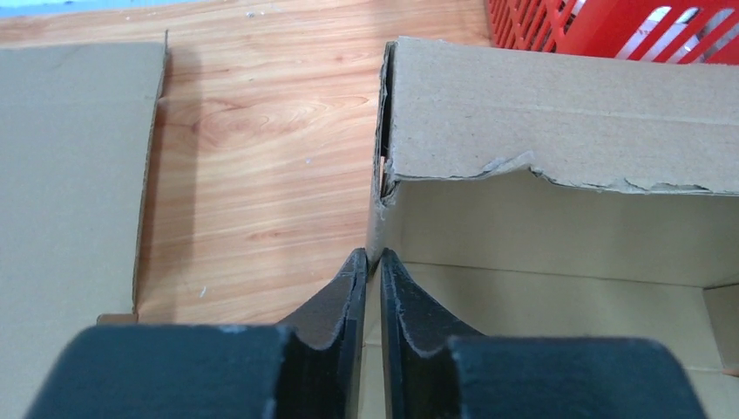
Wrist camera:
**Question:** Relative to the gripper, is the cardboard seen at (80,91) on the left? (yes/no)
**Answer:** yes

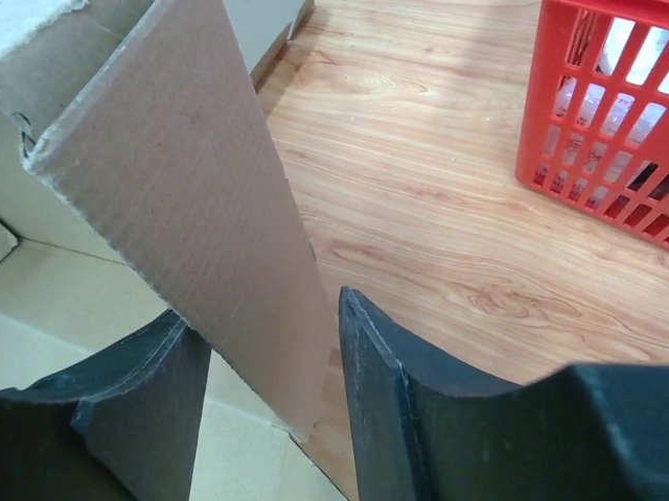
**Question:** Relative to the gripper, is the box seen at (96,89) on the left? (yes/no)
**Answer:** yes

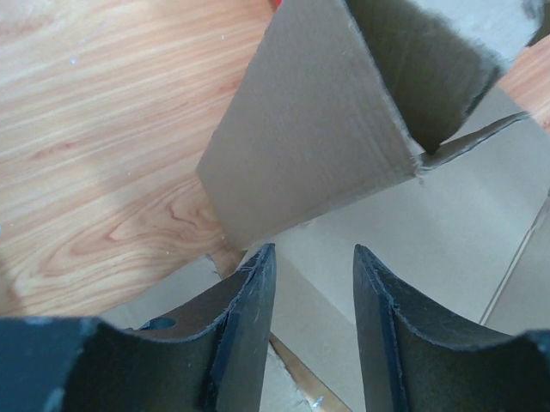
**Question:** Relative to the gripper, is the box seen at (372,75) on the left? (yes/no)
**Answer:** no

